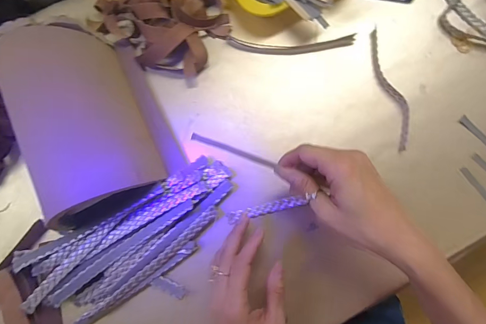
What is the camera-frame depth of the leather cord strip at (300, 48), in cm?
42.6
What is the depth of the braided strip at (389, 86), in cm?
41.0
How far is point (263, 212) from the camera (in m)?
0.371
